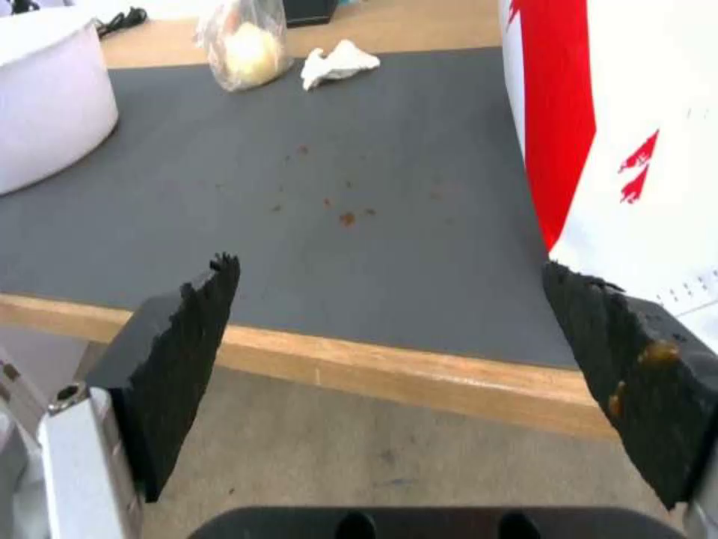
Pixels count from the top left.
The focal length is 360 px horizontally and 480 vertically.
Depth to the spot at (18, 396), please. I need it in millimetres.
The camera is 972 mm from the spot at (18, 396).
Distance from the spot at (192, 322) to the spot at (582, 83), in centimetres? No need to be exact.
Approximately 16 cm.
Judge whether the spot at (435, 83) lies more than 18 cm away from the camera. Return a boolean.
true
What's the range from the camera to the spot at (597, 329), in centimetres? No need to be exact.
The spot at (597, 329) sits about 9 cm away.
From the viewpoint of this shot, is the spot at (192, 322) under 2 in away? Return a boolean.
false
